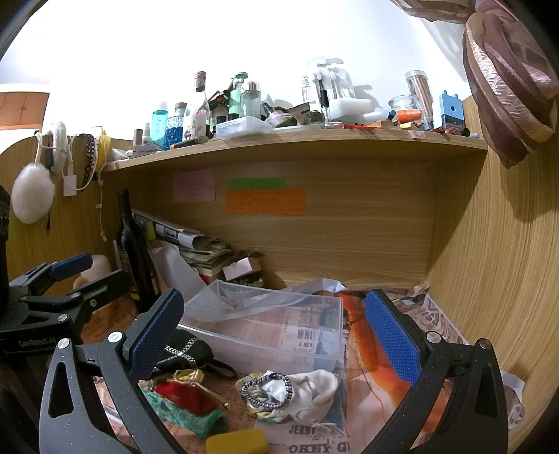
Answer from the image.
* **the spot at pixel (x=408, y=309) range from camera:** 0.405 m
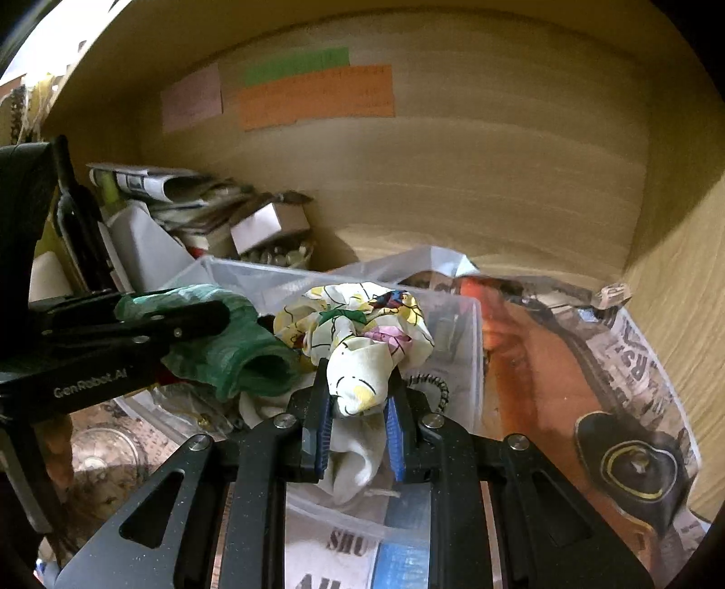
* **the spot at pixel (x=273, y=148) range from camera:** 0.313 m
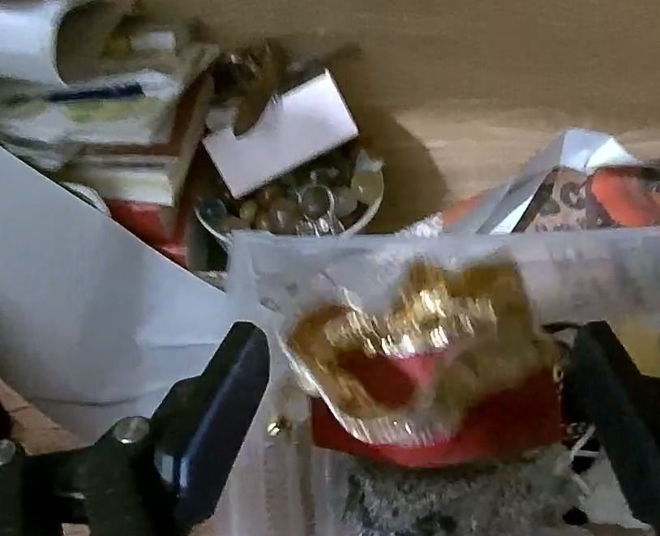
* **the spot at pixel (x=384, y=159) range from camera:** 0.335 m
